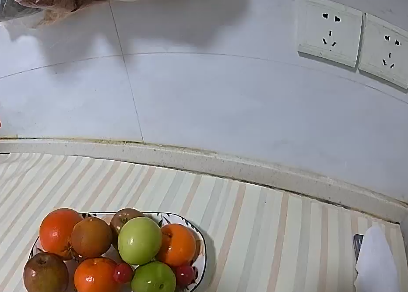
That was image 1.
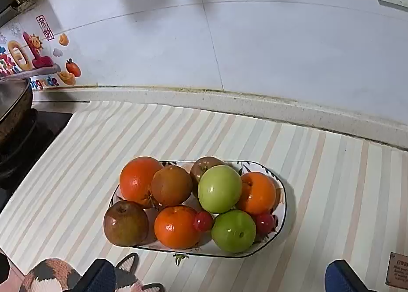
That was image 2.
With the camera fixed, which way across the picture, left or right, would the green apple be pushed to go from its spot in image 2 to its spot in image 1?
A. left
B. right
A
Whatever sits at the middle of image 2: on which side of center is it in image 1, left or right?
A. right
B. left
B
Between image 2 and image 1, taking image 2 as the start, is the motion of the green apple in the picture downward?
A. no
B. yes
B
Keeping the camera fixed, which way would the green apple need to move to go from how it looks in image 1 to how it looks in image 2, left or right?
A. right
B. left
A
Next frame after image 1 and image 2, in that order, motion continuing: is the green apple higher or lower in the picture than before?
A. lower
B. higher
B
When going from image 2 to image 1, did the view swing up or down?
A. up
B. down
A
